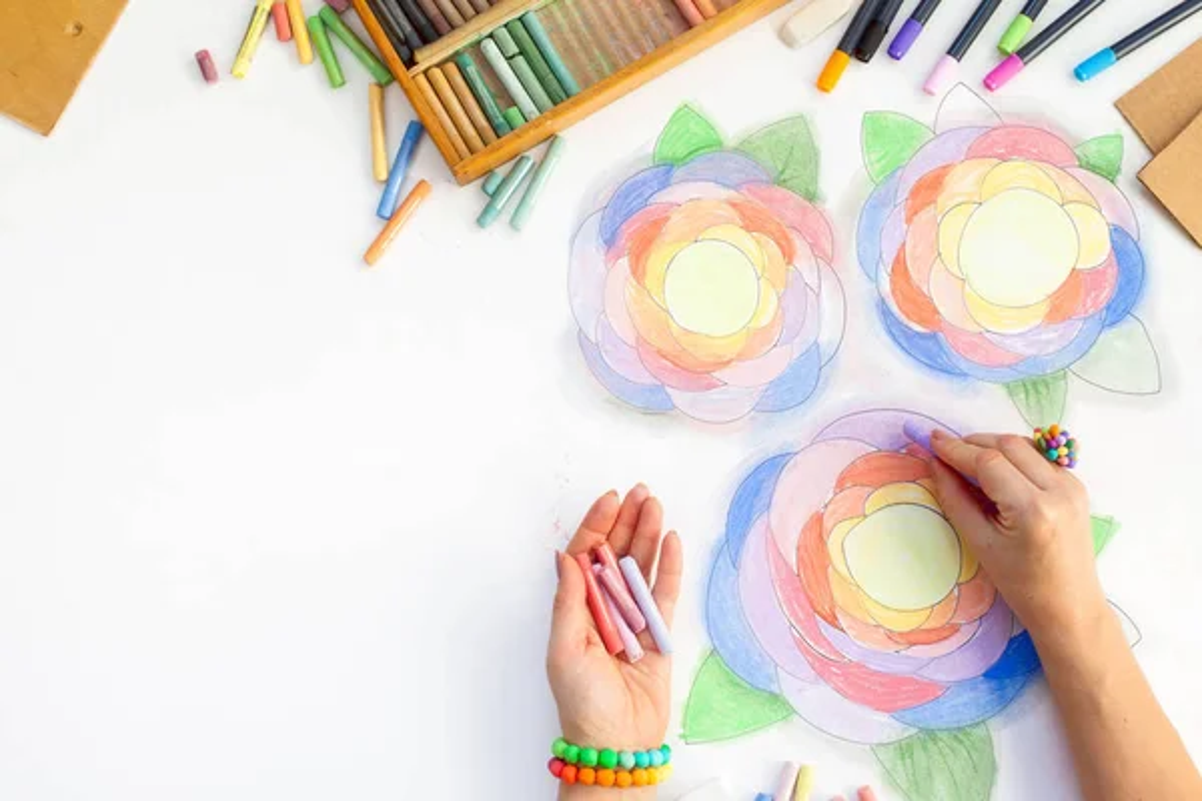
**How far is the white pastel stick seen at [646, 603] from the blue pastel stick seen at [399, 171]?**
30.3 centimeters.

**Please report the distance between the lens and the blue pastel stick seen at [399, 171].**
103.0 centimeters.

**What's the z-distance of the beaded bracelet seen at [610, 765] from the camera?**
92.7 centimeters.

**How far do you reckon the pink pastel stick seen at [622, 627] is from the beaded bracelet seen at [610, 765]?**
7.9 centimeters.

**Taking depth into account, what's the distance between the surface at [423, 661] and the green pastel stick seen at [537, 185]?**
29.5 centimeters.

**The pink pastel stick seen at [622, 627] — depth?**
95.9 centimeters.

**From the camera, how far is the white pastel stick seen at [646, 603]?**
96.3 centimeters.

